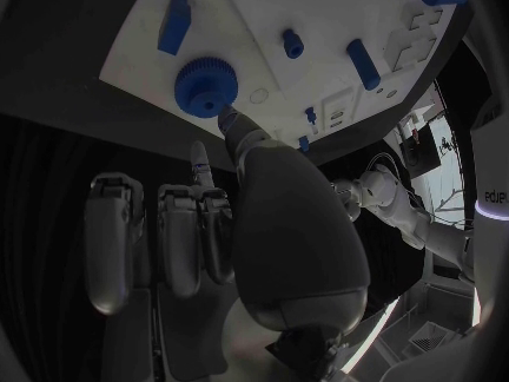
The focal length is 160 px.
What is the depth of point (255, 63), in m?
0.14
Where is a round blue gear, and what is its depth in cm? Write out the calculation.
Location: (206, 84)
Opposite edges: (206, 58), (206, 117)
Apparent span = 117 - 58 = 59 px
Actual span ~ 4.8 cm
Depth = focal length * actual span / apparent span = 160 * 4.8 / 59 = 13.0 cm
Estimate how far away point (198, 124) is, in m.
0.20
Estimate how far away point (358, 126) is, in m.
0.35
